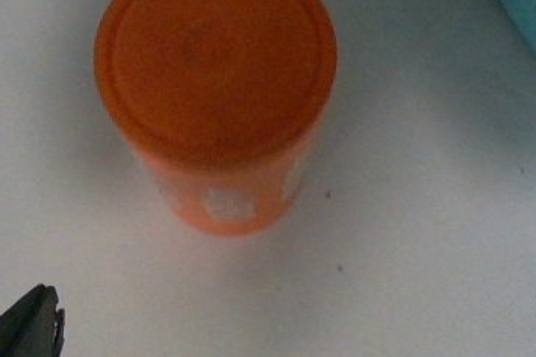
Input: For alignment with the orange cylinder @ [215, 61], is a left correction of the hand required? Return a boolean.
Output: true
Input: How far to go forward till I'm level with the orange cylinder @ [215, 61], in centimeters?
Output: 3.7
